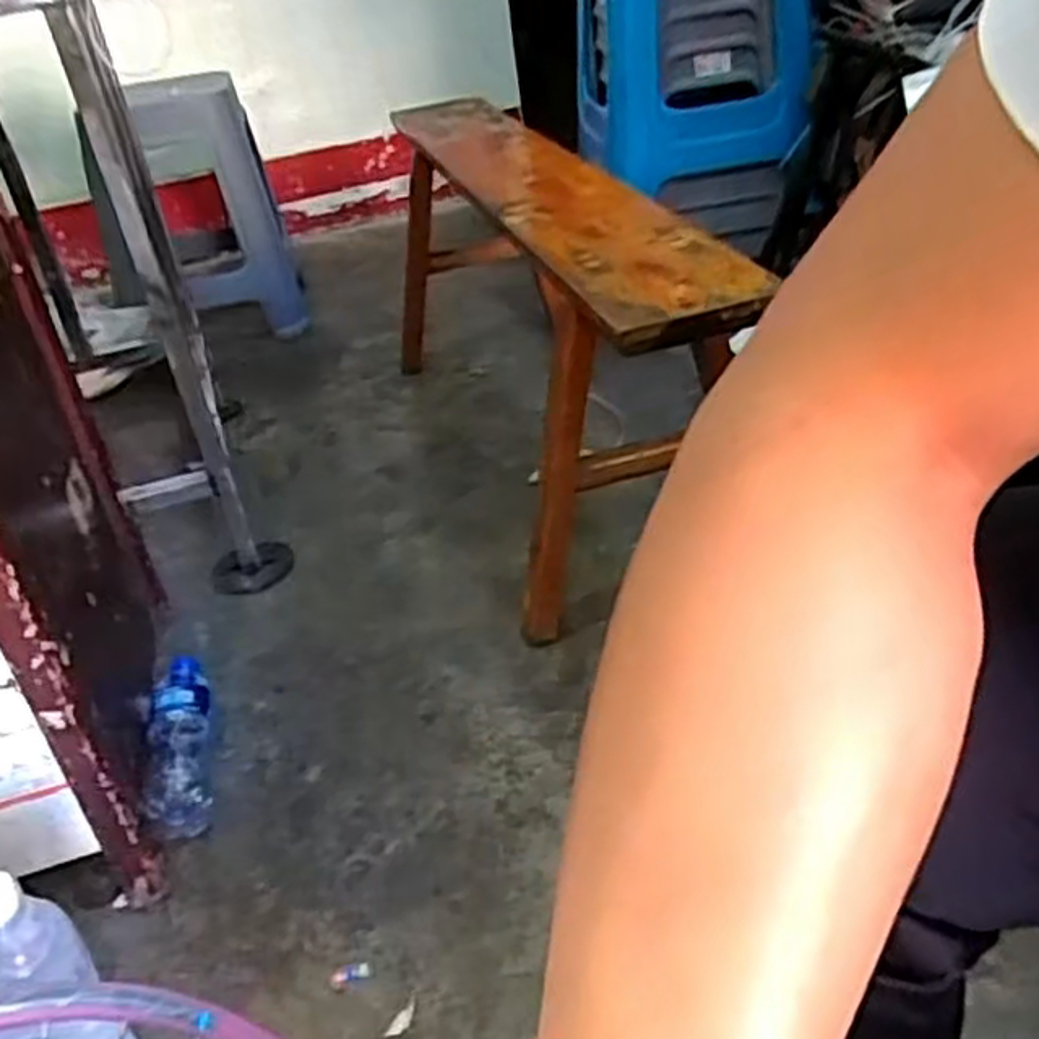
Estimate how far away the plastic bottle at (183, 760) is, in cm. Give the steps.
Opposite edges: (177, 657), (179, 840)
Actual size ≈ 18.2 cm
Apparent size = √((179 − 177)² + (840 − 657)²) = 183 px
Focal length ≈ 1020 px
Depth = focal length × actual size ÷ apparent size = 1020 × 18.2 ÷ 183 = 101.4 cm
